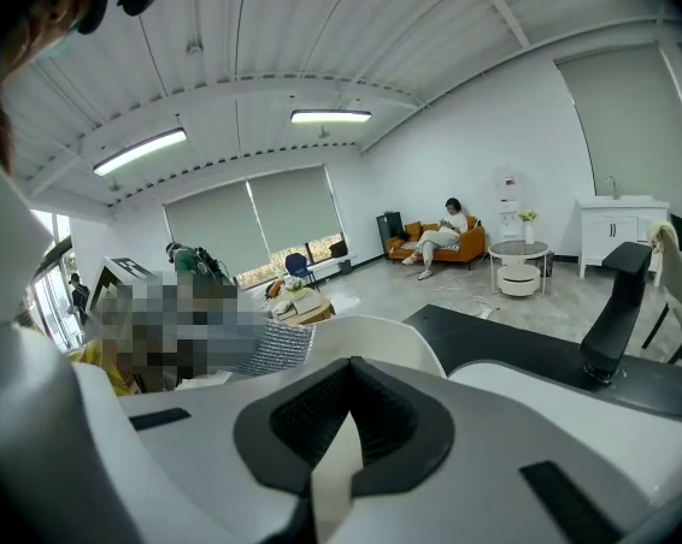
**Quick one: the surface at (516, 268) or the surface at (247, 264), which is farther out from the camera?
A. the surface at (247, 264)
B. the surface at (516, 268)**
A

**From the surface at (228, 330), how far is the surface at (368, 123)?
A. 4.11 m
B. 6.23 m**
A

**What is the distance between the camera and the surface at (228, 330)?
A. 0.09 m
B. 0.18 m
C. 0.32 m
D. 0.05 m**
B

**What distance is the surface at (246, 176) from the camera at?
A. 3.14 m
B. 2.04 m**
A

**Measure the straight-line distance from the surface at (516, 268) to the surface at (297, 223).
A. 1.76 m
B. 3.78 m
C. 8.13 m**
B

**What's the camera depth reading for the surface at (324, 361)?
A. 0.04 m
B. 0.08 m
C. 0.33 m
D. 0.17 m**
C

